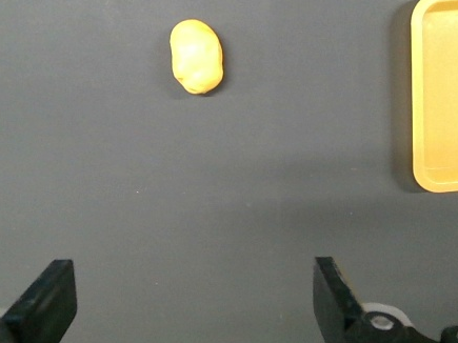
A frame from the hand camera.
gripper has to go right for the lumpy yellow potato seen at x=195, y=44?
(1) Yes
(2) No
2

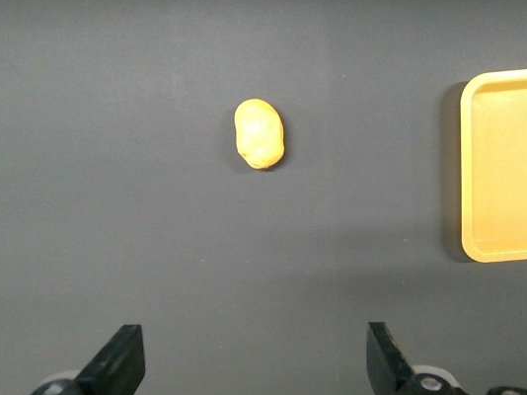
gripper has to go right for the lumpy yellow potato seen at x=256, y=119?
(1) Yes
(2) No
2

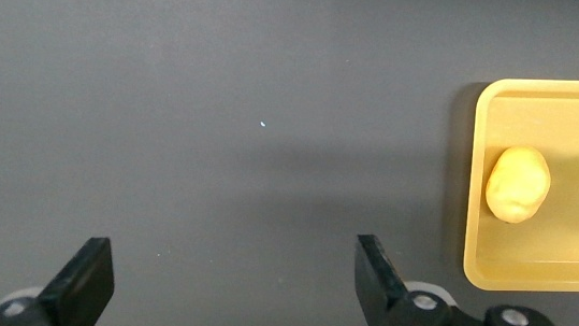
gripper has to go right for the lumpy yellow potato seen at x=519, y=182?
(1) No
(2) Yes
2

